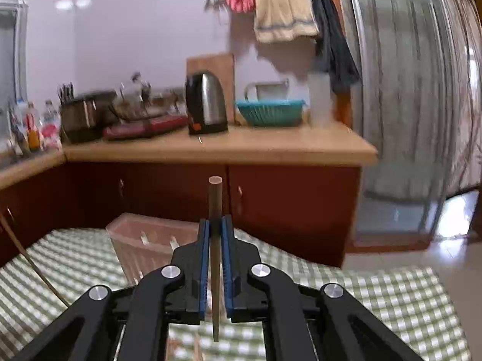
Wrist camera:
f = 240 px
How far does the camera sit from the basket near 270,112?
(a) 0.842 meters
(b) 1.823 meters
a

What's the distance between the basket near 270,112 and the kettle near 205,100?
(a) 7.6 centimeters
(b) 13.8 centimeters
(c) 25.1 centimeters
c

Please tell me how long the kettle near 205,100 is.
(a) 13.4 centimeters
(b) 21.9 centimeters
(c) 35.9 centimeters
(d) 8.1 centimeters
b

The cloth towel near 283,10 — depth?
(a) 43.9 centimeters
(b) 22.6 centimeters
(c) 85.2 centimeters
c

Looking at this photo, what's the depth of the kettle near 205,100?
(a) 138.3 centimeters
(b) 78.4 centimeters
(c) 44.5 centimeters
b

